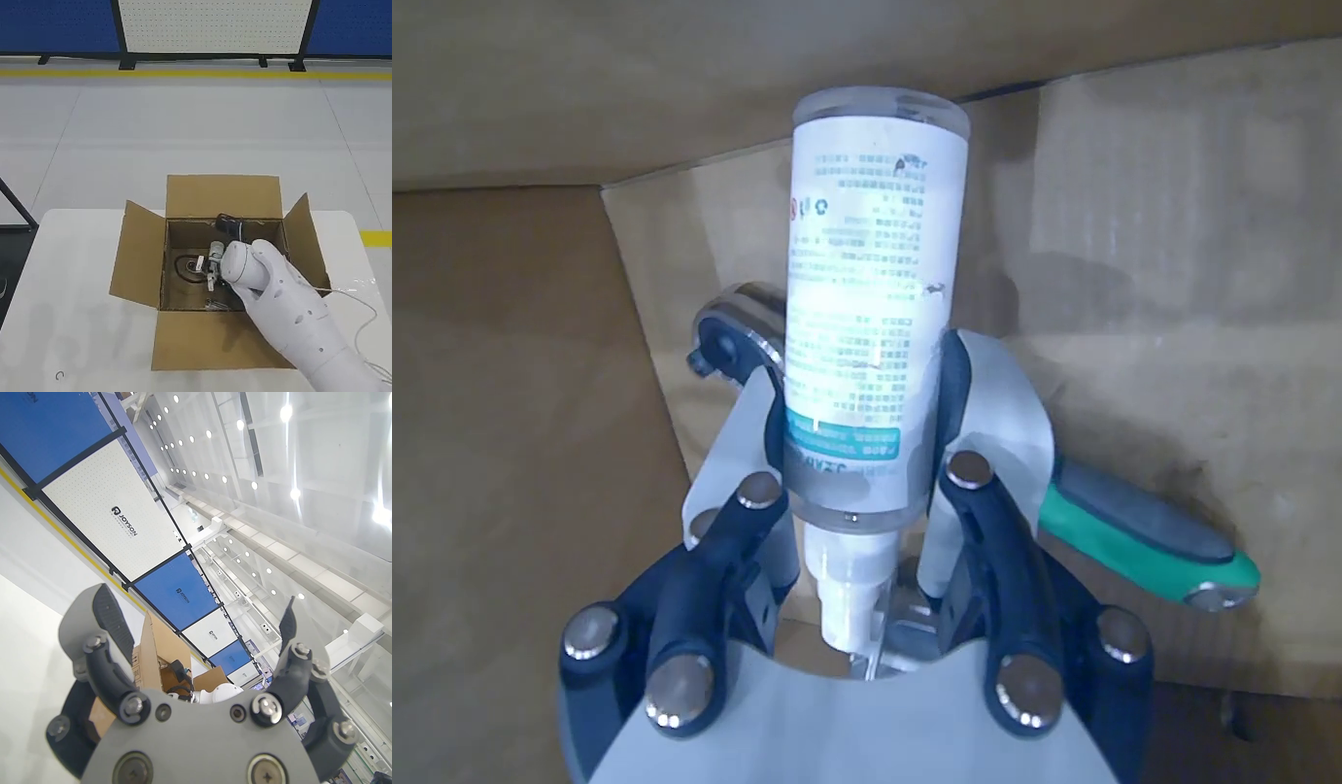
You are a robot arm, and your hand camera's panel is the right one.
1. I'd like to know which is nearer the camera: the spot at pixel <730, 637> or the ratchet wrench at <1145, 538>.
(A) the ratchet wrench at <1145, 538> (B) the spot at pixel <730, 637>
(B)
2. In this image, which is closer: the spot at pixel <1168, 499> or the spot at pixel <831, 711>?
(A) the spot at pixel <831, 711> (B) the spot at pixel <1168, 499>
(A)
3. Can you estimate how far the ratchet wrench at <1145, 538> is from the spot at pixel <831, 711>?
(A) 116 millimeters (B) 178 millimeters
(A)
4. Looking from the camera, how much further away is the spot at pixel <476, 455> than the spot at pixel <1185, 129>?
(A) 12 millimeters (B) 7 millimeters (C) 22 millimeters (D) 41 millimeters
(D)
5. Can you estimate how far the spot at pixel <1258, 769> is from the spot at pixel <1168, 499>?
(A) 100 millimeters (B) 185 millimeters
(A)
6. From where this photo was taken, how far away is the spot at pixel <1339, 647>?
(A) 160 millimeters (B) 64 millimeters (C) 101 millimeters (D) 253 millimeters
(A)
